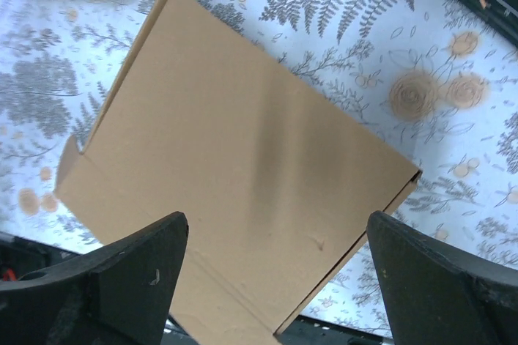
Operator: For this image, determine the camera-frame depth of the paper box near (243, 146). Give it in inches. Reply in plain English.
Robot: Close to 10.4 in.
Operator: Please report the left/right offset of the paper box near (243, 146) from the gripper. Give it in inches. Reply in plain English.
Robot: 1.1 in left to line up with the paper box near (243, 146).
